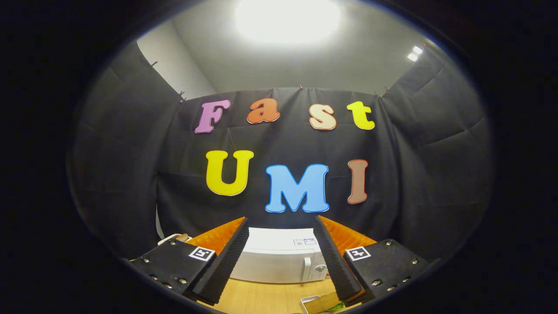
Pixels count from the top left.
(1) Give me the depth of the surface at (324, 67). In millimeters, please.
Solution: It's 1630 millimeters away.
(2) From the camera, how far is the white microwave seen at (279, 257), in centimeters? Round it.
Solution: That's 39 centimeters.
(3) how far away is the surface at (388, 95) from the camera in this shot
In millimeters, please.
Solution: It's about 822 millimeters away.
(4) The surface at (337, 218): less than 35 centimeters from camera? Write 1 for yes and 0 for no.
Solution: 0
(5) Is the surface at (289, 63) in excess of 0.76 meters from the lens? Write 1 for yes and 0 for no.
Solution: 1
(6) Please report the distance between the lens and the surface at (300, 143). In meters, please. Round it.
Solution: About 0.81 meters from the camera.
